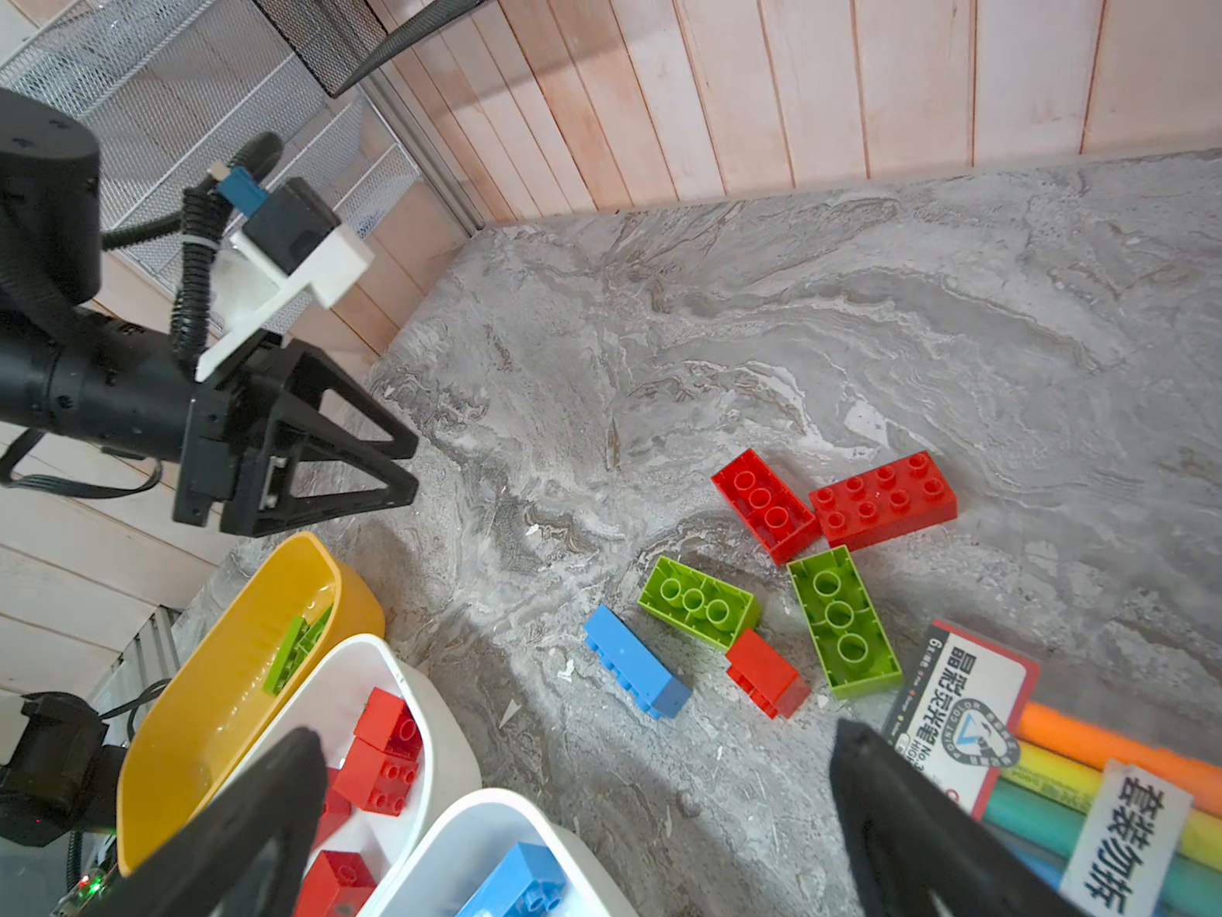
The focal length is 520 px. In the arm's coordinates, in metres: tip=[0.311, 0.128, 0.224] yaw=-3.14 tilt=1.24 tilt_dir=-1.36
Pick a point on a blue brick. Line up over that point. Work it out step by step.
Blue brick: pixel (652, 685)
Where the gripper would land: (807, 860)
Offset right in the picture ≈ -0.054 m
Offset up in the picture ≈ 0.073 m
Picture right, in the arm's axes = (cos(yaw), sin(yaw)) = (cos(-3.14), sin(-3.14)) = (-1.000, -0.002)
Picture up, in the arm's axes = (-sin(yaw), cos(yaw)) = (0.002, -1.000)
Move = offset right × picture right + offset up × picture up = -0.054 × (-1.000, -0.002) + 0.073 × (0.002, -1.000) = (0.054, -0.073) m
Goal = tip + move = (0.311, 0.128) + (0.054, -0.073) = (0.365, 0.055) m
Distance to move = √(0.054² + (-0.073)²) = 0.091 m
Lined up before the move (within 0.02 m)? 0.091 ≥ 0.02, so no
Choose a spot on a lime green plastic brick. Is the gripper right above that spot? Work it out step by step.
Lime green plastic brick: pixel (854, 649)
Where the gripper would land: (807, 860)
Offset right in the picture ≈ 0.047 m
Offset up in the picture ≈ 0.077 m
Picture right, in the arm's axes = (cos(yaw), sin(yaw)) = (cos(-3.14), sin(-3.14)) = (-1.000, -0.002)
Picture up, in the arm's axes = (-sin(yaw), cos(yaw)) = (0.002, -1.000)
Move = offset right × picture right + offset up × picture up = 0.047 × (-1.000, -0.002) + 0.077 × (0.002, -1.000) = (-0.047, -0.077) m
Goal = tip + move = (0.311, 0.128) + (-0.047, -0.077) = (0.264, 0.051) m
Distance to move = √((-0.047)² + (-0.077)²) = 0.090 m
Lined up (within 0.02 m)? 0.090 ≥ 0.02, so no
